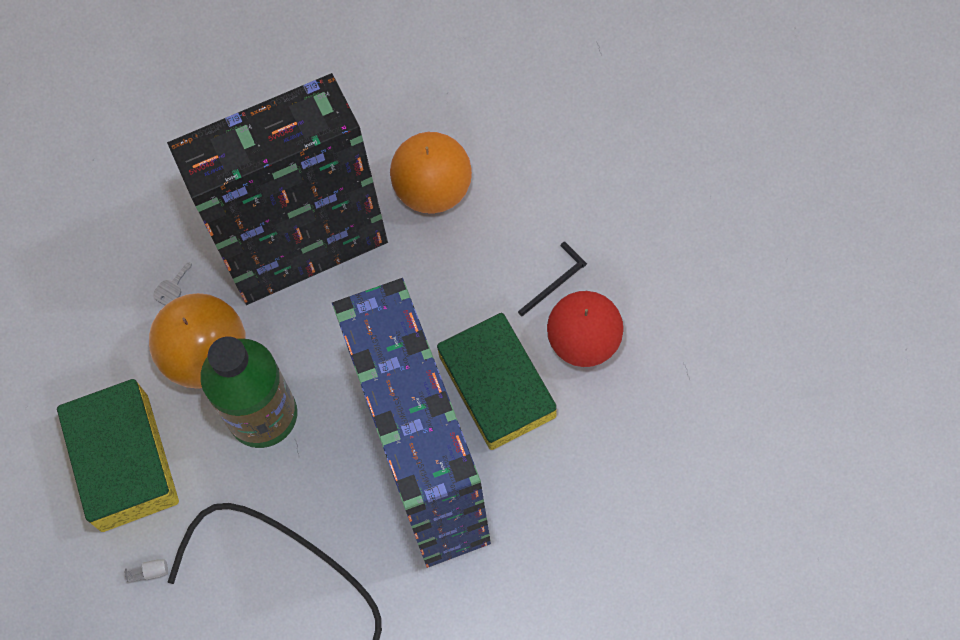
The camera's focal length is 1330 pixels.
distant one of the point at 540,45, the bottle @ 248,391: The point at 540,45.
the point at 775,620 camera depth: 109.7 centimetres.
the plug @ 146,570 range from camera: 112.4 centimetres.
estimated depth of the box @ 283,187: 108.7 centimetres.
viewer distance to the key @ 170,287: 123.9 centimetres.
